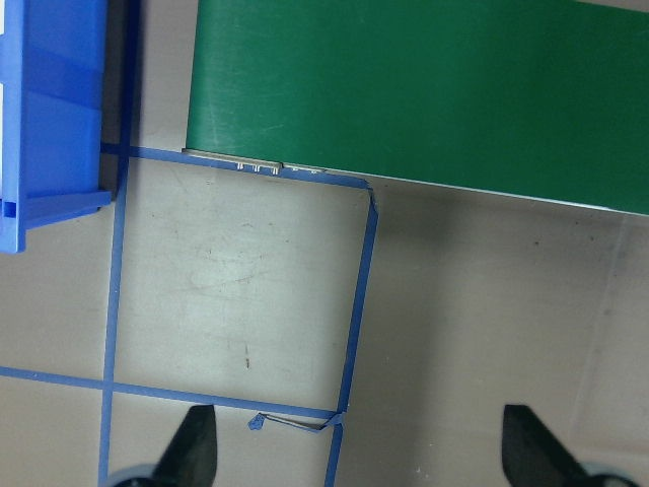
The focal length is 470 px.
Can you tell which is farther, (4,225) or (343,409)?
(343,409)

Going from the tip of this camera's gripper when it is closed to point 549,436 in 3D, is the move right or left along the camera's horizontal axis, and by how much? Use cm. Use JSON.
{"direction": "right", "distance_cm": 4.6}

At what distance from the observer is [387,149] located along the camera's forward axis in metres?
0.369

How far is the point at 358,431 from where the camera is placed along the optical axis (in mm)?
491

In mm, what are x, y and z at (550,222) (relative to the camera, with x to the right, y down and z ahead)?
(214, -22, 452)

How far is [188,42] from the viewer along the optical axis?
16.66 inches

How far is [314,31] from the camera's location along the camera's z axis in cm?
35.5

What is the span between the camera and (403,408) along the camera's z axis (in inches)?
19.14

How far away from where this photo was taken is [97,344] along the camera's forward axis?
474 millimetres

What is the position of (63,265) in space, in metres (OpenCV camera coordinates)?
(-0.258, 0.019, 0.460)

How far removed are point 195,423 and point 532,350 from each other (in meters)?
0.426

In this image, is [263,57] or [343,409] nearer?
[263,57]

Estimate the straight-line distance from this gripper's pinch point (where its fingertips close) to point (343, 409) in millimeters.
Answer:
344

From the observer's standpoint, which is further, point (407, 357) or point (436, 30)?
point (407, 357)

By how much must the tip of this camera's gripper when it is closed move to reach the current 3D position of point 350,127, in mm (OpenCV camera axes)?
(6, -149, 206)

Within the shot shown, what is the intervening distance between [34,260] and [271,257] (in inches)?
9.11

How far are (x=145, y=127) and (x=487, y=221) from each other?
0.334 meters

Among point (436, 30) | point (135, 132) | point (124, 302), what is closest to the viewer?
point (436, 30)

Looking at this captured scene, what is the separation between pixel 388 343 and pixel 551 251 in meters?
0.182

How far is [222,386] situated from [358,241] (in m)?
0.203

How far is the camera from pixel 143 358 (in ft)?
1.565

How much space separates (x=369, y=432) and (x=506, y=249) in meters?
0.234

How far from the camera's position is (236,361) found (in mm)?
477

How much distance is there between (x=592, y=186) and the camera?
0.374 m

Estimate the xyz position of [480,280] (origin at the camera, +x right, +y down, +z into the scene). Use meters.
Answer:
(0.150, 0.034, 0.462)

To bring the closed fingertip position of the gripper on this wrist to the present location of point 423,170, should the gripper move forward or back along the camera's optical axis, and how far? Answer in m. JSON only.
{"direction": "forward", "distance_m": 0.211}

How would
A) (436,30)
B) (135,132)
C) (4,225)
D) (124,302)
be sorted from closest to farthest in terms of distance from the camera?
(4,225) → (436,30) → (135,132) → (124,302)
